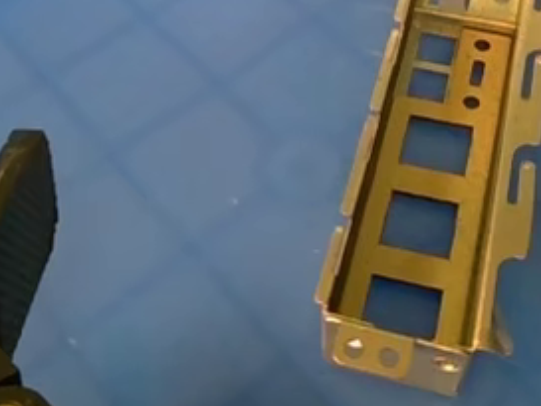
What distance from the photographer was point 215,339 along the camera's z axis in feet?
0.60

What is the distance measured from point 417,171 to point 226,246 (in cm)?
4.6

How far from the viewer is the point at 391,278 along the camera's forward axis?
0.18 meters

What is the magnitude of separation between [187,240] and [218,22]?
65 mm

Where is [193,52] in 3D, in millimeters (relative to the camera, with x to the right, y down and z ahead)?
(-20, -39, 222)

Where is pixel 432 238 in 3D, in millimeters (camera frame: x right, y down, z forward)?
(35, 7, 188)

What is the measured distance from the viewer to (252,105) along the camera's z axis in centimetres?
21.2

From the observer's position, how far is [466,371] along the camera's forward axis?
0.17 meters

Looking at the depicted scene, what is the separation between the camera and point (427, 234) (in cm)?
18.8

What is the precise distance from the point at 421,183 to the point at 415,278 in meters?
0.02

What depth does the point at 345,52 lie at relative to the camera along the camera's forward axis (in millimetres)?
218

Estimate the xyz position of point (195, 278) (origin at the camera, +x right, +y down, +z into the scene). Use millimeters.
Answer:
(-16, 16, 190)

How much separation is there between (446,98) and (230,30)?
60mm

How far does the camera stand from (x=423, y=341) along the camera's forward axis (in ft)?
0.53

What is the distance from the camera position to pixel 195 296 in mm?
188

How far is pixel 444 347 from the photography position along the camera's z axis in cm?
16.1

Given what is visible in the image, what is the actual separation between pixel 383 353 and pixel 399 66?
2.74 inches
